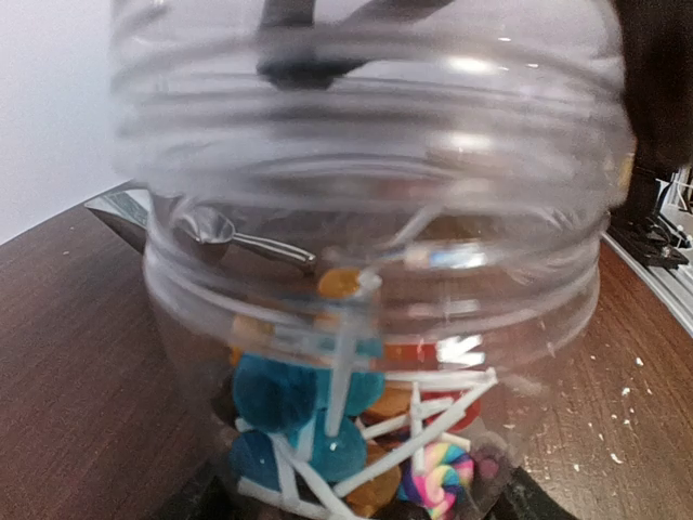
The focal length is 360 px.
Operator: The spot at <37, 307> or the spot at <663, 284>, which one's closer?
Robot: spot at <37, 307>
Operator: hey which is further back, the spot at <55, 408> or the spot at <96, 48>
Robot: spot at <96, 48>
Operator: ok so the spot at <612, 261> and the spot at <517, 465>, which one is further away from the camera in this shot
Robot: spot at <612, 261>
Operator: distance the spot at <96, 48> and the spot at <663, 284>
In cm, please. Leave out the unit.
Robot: 82.8
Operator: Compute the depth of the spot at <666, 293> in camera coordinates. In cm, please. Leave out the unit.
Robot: 22.8
